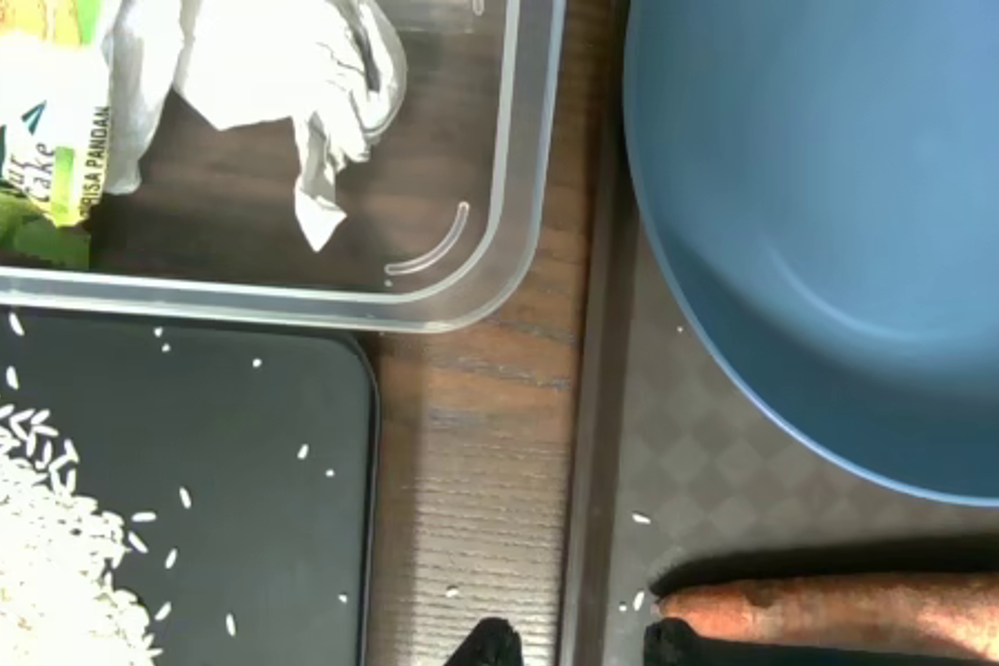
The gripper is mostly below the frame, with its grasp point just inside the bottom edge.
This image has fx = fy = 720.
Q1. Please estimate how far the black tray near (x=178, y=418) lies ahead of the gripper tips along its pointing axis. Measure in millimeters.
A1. 114 mm

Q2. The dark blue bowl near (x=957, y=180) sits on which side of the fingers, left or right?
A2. right

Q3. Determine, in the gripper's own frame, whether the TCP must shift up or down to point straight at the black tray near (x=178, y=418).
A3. down

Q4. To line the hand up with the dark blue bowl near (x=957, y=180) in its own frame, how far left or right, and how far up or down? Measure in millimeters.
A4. right 119 mm; up 35 mm

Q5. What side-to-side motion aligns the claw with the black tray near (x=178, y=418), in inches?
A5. left 4.5 in

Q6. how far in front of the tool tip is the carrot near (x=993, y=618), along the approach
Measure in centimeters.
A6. 9.0 cm

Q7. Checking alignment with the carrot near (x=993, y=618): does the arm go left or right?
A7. right

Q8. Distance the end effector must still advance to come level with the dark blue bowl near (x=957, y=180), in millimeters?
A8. 160 mm

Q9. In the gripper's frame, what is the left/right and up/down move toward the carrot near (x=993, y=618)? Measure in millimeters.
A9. right 123 mm; down 78 mm

